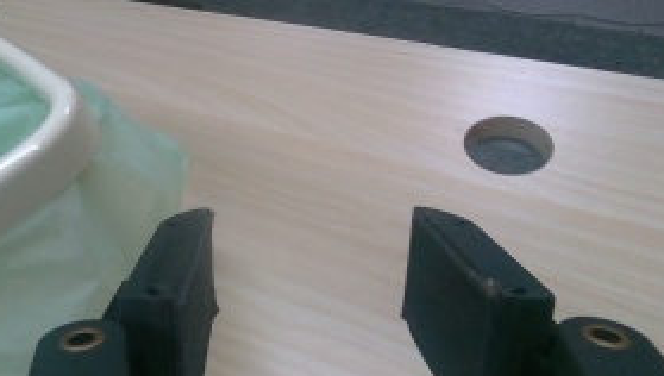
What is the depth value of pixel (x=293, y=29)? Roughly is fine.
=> The depth is 43 centimetres.
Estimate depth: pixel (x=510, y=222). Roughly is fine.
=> Maybe 29 centimetres.
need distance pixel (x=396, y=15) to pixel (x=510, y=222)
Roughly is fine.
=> Looks like 139 centimetres.
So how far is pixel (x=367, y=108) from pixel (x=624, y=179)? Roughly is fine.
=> They're about 16 centimetres apart.
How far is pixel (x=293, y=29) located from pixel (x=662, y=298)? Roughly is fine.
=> Close to 31 centimetres.
